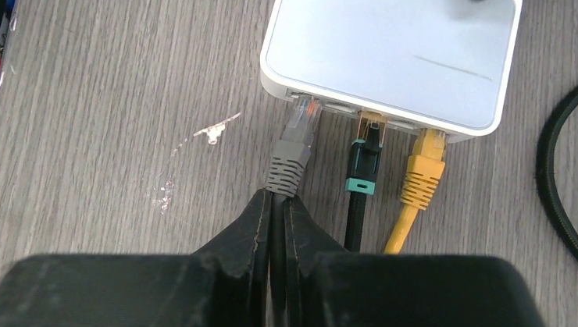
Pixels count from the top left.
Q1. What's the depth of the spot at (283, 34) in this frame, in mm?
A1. 136

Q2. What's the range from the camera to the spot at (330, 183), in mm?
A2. 156

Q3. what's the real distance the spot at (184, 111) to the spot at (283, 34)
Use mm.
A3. 56

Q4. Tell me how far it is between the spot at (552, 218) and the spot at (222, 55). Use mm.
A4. 173

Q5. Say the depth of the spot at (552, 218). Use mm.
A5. 159

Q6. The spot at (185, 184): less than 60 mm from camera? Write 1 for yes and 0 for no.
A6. 0

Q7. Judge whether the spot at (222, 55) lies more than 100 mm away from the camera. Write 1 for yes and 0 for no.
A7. 1

